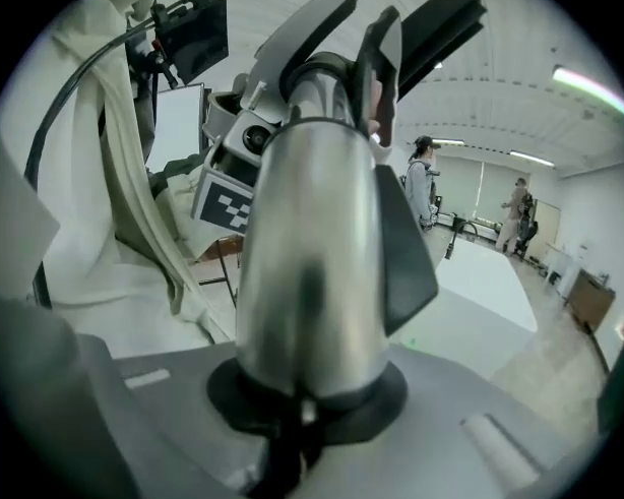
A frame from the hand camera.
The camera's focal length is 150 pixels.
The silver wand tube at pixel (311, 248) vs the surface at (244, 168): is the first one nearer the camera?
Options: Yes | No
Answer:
Yes
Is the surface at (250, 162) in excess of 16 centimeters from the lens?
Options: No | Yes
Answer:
No
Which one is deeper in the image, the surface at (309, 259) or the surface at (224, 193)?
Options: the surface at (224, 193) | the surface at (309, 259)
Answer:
the surface at (224, 193)
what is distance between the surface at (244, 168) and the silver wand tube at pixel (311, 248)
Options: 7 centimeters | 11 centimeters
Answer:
7 centimeters
